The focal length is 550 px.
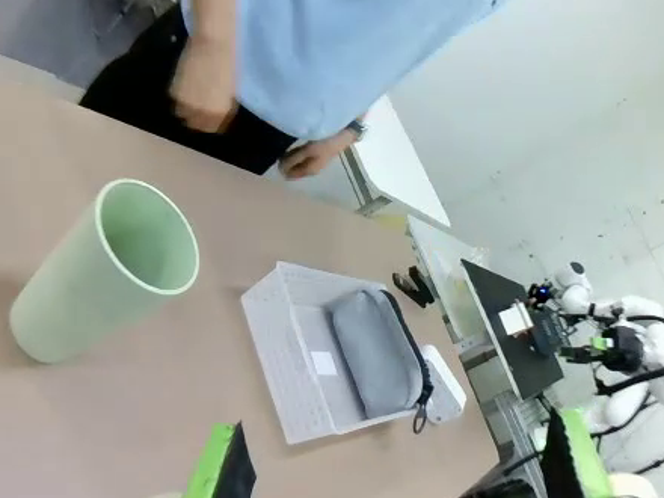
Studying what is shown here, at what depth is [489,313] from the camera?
1.952 meters

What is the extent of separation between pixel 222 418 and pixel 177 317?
11.7 centimetres

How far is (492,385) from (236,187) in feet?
5.108

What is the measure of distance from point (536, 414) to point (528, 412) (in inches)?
2.98

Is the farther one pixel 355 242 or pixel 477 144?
pixel 477 144

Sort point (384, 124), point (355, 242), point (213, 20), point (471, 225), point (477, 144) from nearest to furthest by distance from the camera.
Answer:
1. point (213, 20)
2. point (355, 242)
3. point (384, 124)
4. point (477, 144)
5. point (471, 225)

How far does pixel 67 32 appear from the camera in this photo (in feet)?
6.641

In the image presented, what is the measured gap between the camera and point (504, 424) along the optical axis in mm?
1930

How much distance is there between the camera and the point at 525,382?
1870 mm

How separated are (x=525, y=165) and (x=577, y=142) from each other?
1.245 ft

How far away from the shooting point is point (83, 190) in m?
0.536

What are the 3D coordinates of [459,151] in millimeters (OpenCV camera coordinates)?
(728, -562, 3049)

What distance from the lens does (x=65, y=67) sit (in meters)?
1.927

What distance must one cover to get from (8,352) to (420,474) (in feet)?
2.140

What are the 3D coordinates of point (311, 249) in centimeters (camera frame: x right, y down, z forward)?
(-3.3, 0.1, 89.3)

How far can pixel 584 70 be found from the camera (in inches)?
105.24

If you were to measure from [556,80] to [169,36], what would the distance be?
2.511m

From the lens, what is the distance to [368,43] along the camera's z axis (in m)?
0.724

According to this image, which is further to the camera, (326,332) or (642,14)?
(642,14)

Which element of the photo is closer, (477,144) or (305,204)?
(305,204)

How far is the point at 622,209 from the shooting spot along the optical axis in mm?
3032

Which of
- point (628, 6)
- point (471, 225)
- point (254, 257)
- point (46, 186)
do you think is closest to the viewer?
point (46, 186)

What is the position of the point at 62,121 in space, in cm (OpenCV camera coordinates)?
(-30.2, -14.3, 55.0)
